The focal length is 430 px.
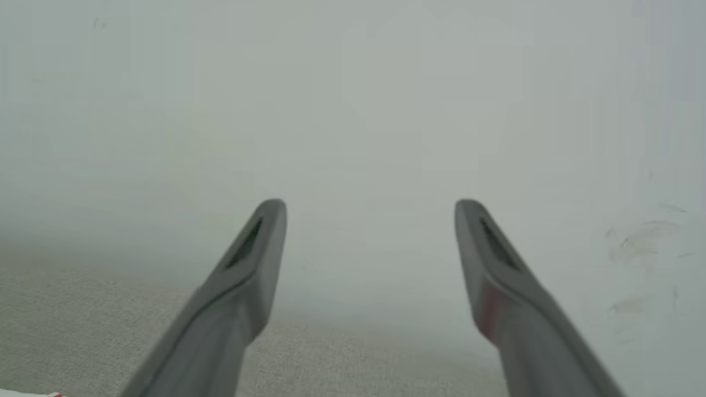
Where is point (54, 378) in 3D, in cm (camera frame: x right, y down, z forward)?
(-22.5, 13.6, 32.2)

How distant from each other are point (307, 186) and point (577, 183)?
339mm

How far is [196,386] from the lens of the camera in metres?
0.07

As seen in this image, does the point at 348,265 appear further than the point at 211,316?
Yes

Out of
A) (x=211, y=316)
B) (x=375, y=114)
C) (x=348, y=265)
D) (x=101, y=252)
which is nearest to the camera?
(x=211, y=316)

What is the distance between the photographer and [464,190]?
0.53 meters

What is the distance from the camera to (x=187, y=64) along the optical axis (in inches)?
21.40

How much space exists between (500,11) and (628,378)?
0.52m

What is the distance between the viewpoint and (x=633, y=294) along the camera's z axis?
1.770 ft

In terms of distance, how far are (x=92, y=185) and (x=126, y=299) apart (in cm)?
27.5

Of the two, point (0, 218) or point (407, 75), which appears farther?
point (0, 218)

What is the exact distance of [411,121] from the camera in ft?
1.70

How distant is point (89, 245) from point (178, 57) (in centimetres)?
33.7

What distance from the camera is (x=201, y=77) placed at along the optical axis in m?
0.55

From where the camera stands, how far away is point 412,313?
606 millimetres

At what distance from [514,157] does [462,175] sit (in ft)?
0.22

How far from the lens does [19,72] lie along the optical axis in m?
0.59

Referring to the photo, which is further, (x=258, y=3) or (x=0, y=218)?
(x=0, y=218)

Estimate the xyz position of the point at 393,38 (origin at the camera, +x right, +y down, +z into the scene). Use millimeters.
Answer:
(48, -187, 490)

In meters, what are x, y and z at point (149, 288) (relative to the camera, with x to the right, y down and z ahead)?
(-0.220, 0.097, 0.465)

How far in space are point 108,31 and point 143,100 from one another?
0.10 meters

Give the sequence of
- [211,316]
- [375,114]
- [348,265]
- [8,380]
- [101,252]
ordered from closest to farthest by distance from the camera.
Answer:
[211,316]
[8,380]
[375,114]
[348,265]
[101,252]

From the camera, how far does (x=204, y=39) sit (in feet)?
1.74
